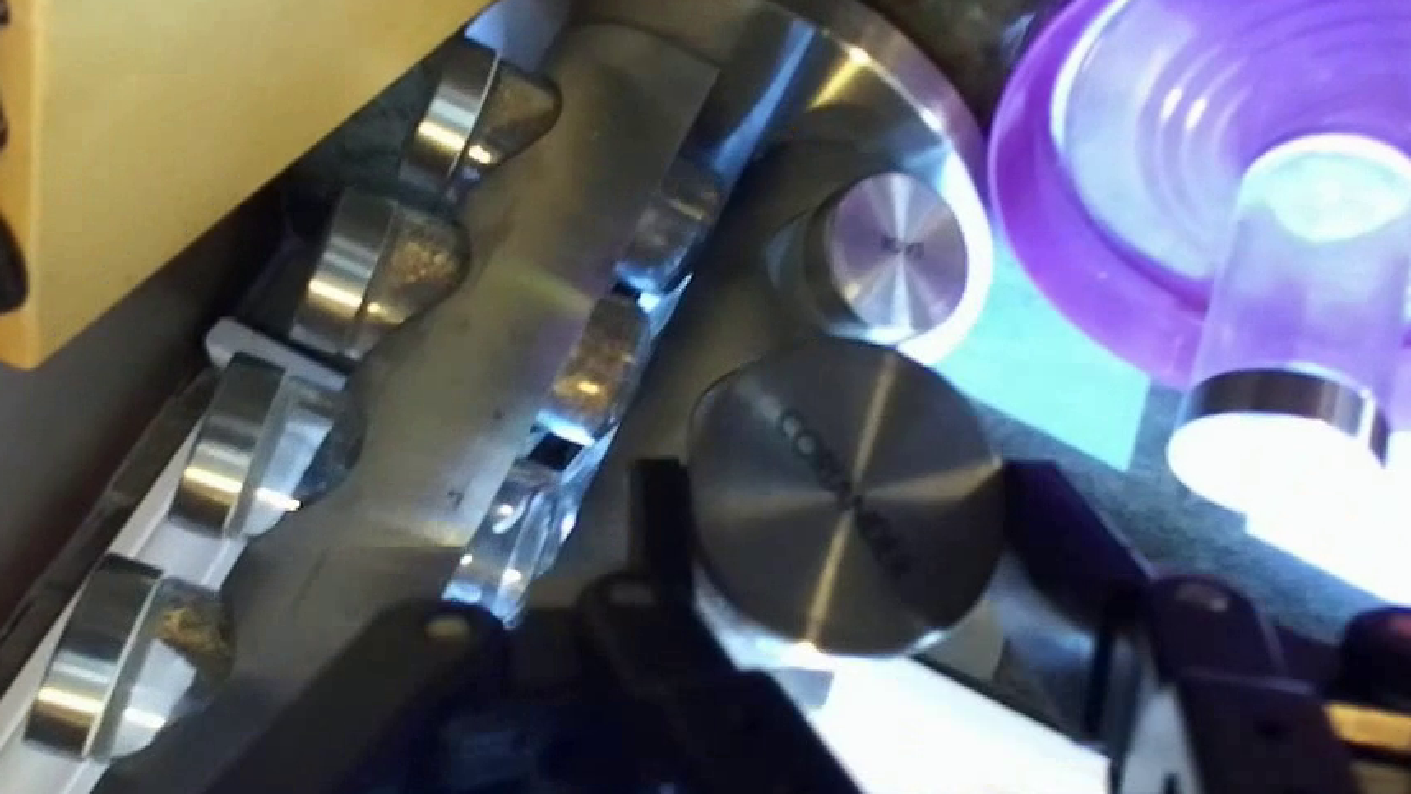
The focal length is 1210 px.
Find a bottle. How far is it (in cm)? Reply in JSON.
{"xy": [849, 497], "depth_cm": 15.3}
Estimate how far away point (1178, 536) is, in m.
0.494
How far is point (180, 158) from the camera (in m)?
0.207
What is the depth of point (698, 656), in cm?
11.3
